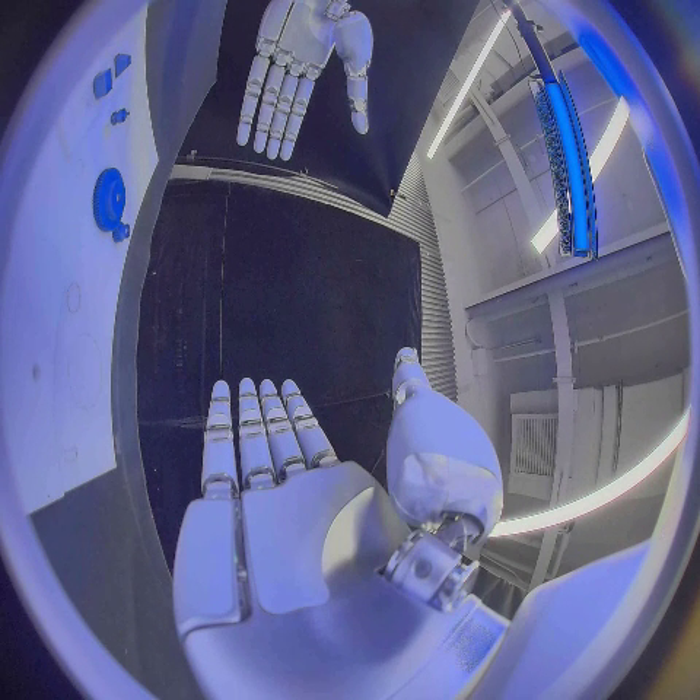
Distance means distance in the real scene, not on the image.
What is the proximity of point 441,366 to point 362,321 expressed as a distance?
0.75 meters

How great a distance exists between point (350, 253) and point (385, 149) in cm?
49.9

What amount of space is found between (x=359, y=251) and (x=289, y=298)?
16.43 inches

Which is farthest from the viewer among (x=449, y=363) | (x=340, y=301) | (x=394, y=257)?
(x=449, y=363)

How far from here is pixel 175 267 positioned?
551mm

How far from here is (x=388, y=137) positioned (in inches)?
30.36

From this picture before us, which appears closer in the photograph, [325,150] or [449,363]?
[325,150]

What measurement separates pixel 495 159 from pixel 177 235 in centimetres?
296.8

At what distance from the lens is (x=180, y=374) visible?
0.57 m

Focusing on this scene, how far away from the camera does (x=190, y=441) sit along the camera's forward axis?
21.34 inches

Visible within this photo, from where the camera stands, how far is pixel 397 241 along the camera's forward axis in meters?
1.11

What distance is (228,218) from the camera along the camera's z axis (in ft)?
2.16

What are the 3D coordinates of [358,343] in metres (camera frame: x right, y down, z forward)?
(0.071, -0.019, 0.949)

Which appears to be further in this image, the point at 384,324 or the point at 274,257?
the point at 384,324

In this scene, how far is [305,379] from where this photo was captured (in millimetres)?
824

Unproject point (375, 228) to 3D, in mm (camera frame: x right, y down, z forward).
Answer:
(180, -538, 1022)

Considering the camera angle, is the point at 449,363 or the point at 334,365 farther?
the point at 449,363

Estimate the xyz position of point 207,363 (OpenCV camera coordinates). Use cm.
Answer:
(-50.2, 4.6, 63.4)

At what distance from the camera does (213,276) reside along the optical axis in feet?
2.10

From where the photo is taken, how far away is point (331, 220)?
88.5 cm

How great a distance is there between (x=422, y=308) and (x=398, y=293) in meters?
0.22

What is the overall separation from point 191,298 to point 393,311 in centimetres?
95.7

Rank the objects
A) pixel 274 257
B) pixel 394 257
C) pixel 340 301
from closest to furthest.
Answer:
pixel 274 257
pixel 340 301
pixel 394 257
